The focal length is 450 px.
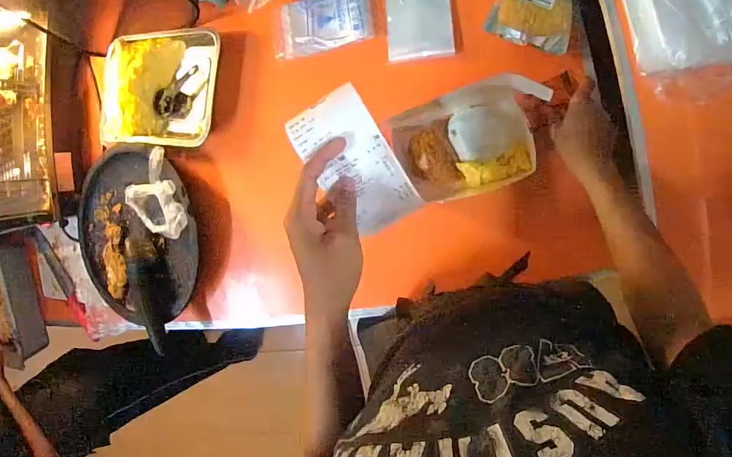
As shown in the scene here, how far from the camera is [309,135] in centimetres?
41.9

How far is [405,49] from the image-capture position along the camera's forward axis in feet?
2.150

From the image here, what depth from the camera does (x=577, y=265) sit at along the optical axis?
0.671 metres

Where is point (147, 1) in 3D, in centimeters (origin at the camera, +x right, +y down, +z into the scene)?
(-48.7, -45.1, 77.3)

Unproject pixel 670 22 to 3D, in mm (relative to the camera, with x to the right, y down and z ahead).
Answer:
(390, -266, 436)

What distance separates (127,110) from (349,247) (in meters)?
0.610

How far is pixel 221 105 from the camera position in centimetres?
76.2

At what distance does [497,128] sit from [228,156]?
18.23 inches

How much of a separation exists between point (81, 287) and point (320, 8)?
798 millimetres

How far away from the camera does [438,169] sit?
645mm

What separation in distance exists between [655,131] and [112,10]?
105.7cm

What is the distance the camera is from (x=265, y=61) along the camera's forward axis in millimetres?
719

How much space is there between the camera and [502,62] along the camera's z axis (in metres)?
0.616

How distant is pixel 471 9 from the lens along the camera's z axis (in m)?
0.621

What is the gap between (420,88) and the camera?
2.088ft

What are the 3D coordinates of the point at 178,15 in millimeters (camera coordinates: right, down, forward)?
(-398, -406, 769)

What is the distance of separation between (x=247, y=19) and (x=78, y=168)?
543mm

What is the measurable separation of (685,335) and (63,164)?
108.5 cm
